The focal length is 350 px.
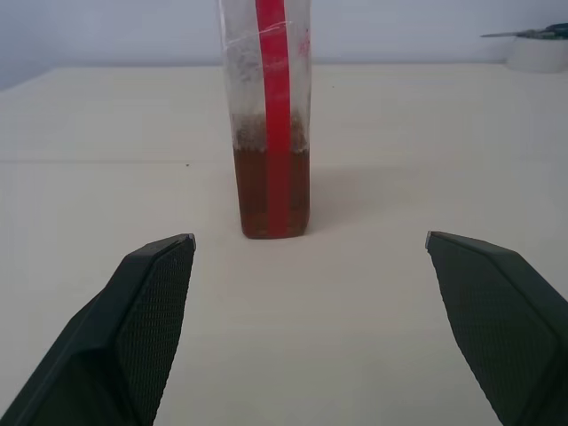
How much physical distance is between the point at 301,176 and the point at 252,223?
0.130 ft

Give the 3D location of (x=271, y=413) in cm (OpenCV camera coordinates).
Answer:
(-0.4, 6.5, 11.6)

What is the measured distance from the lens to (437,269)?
0.315 ft

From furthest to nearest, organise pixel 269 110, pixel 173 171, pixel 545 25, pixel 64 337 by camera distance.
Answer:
pixel 545 25 → pixel 173 171 → pixel 269 110 → pixel 64 337

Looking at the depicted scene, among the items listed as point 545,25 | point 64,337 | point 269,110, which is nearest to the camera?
point 64,337

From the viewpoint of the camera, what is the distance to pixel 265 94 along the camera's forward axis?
0.561 ft

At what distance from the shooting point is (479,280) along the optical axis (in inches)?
3.02

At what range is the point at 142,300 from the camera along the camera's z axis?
66 mm

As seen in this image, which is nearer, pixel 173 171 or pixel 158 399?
pixel 158 399

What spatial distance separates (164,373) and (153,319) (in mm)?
13

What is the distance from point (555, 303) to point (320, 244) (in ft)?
0.472

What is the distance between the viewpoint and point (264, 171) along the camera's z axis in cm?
19.0

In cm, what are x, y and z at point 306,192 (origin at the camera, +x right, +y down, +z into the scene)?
(1.4, -1.4, 20.3)

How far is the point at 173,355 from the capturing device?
79 millimetres

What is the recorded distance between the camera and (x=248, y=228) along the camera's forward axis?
0.207 meters

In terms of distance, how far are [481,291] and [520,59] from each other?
0.637m

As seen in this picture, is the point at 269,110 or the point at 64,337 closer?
the point at 64,337

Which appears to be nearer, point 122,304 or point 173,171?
point 122,304

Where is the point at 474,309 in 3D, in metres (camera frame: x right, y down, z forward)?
(0.043, 0.021, 0.078)

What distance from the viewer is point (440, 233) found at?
9.9cm

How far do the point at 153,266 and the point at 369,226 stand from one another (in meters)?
0.163

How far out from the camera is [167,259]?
0.260 ft

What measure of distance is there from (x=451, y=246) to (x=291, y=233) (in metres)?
0.127
